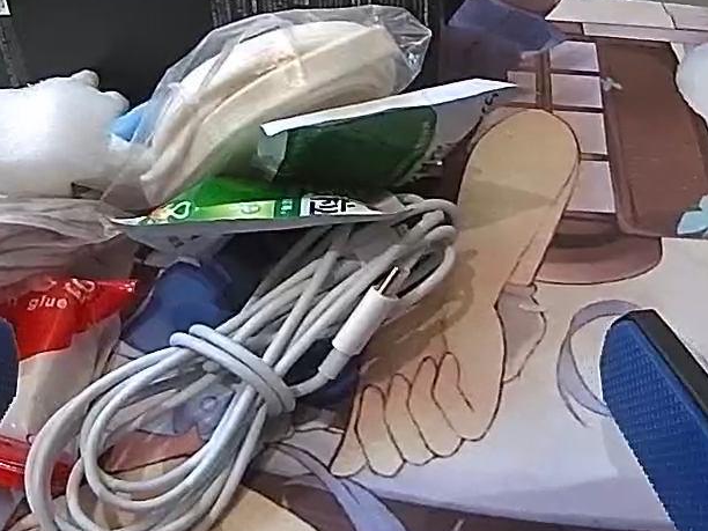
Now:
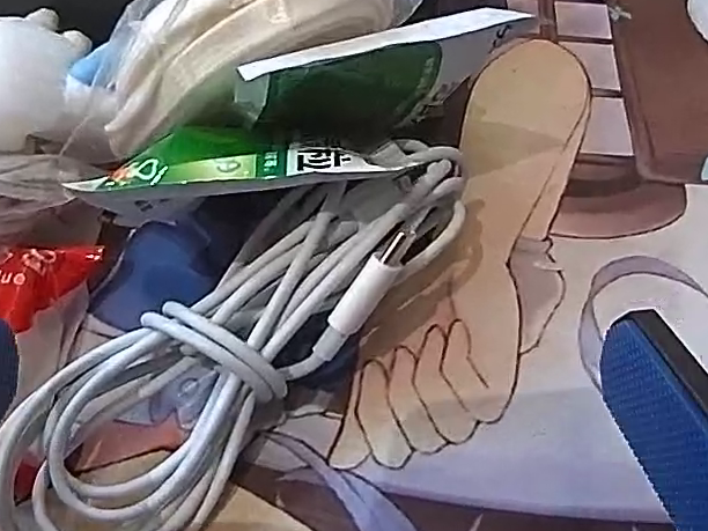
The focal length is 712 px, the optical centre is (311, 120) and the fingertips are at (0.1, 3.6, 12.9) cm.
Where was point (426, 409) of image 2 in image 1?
[418, 427]
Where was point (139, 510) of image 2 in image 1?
[161, 502]
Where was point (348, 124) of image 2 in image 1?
[356, 180]
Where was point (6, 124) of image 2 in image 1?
[56, 171]
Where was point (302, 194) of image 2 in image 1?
[313, 240]
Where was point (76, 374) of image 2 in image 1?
[108, 386]
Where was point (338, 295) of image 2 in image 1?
[341, 322]
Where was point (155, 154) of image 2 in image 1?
[187, 198]
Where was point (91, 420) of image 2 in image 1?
[121, 427]
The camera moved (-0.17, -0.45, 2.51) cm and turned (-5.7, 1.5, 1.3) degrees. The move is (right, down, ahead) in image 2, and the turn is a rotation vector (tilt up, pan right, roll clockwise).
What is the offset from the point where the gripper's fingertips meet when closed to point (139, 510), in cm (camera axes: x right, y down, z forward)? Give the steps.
In image 1: (161, 502)
Lens distortion: significant, but it mostly cancels in the depth
Corrected for the turn = (161, 502) rotated by (5.7, -1.5, -1.3) degrees = (156, 420)
Shift in y = 420 - 510 = -90 px
Pixels from centre = 420 - 120 = 300 px
Depth = (focal length · move down - pixels from centre · move ahead) / shift = (712 · (-0.45) - 300 · 2.51) / (-90) = (-320.4 - 753) / (-90) = -1073.4 / (-90) = 11.9 cm
Right of the camera ≈ -3.3 cm
Down from the camera ≈ 7.5 cm
Offset = (right, down, depth) - fingertips = (-3.3, 7.5, 11.9) - (0.1, 3.6, 12.9) = (-3.4, 3.9, -1.0) cm
Would the fingertips close on that exact spot? no
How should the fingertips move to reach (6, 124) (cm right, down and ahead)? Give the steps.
In image 1: (56, 171)
Lens distortion: too large to triangulate
Estimated depth ≈ 15.2 cm
Right of the camera ≈ -7.0 cm
Down from the camera ≈ 0.1 cm
Offset = (right, down, depth) - fingertips = (-7.0, 0.1, 15.2) - (0.1, 3.6, 12.9) = (-7.1, -3.5, 2.3) cm
Would the fingertips close on that exact spot? no
